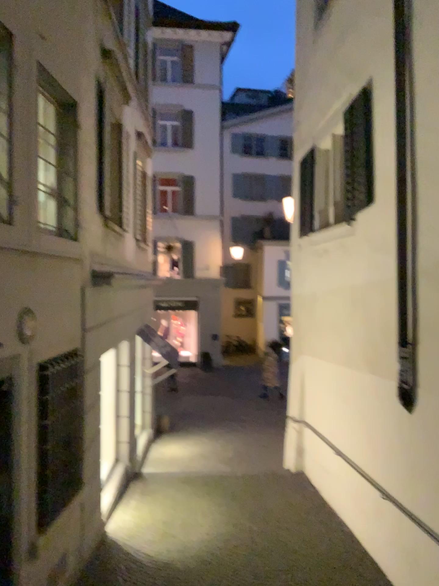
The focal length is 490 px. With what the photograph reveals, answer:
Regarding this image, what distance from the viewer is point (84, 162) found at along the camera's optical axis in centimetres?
491

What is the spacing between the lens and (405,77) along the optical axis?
443 cm

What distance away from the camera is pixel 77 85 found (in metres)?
4.73

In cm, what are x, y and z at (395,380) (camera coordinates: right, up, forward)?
(168, -89, 464)

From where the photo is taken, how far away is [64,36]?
4.35 meters

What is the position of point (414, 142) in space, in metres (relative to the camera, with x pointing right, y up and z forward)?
(1.73, 1.28, 4.33)

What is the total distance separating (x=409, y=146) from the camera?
4.39m

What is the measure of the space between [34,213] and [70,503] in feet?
8.53

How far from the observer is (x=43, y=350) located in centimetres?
390

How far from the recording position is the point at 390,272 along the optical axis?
191 inches

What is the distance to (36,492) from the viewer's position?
3777 mm

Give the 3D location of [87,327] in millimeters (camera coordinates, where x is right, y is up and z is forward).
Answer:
(-1322, -409, 4895)

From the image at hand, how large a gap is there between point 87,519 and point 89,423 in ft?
3.12

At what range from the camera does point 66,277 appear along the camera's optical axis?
4355mm

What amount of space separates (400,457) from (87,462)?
304cm
